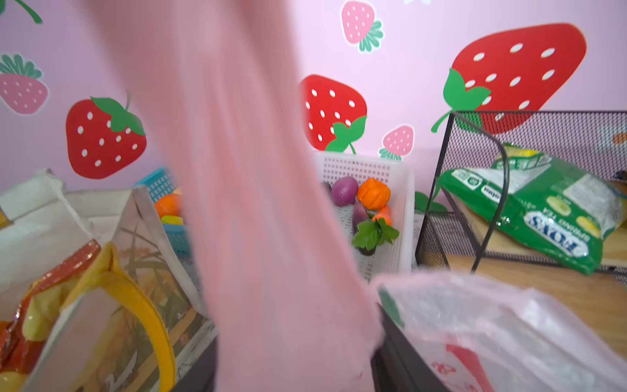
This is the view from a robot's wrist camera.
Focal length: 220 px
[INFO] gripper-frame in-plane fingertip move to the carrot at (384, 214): Right by 14.7 cm, down by 14.0 cm
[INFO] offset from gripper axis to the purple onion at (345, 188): Right by 8.6 cm, down by 13.4 cm
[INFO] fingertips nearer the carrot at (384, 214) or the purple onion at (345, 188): The carrot
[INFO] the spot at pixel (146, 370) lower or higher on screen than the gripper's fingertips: Lower
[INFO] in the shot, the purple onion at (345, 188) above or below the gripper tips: Above
